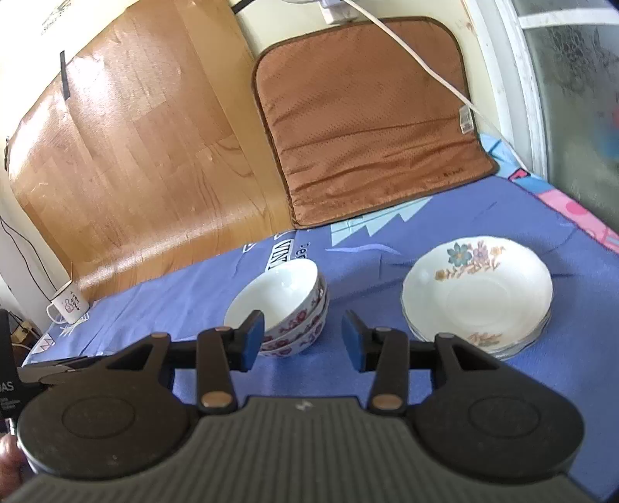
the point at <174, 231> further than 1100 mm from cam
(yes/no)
no
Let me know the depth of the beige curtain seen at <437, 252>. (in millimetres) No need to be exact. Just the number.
no beige curtain visible
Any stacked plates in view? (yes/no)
yes
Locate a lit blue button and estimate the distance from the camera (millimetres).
not visible
